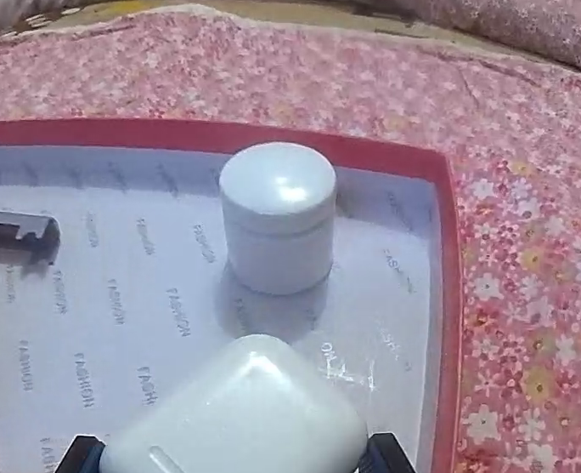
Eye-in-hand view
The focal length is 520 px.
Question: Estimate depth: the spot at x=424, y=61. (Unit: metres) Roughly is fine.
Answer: 0.43 metres

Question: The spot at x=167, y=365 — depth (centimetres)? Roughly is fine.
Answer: 18 centimetres

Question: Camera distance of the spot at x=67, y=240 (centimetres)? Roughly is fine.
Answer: 22 centimetres

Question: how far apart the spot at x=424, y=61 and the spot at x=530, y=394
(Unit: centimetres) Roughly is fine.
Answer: 33 centimetres

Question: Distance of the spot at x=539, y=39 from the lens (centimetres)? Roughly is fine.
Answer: 52 centimetres

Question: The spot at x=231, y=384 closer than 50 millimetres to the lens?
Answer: No

